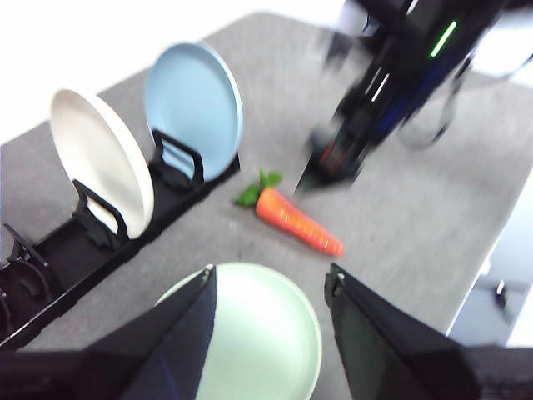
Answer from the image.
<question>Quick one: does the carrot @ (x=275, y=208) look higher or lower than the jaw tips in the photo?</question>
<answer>Higher.</answer>
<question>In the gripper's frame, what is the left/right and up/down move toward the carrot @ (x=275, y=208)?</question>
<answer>Right 4 mm, down 125 mm.</answer>
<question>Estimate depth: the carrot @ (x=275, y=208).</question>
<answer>530 mm.</answer>
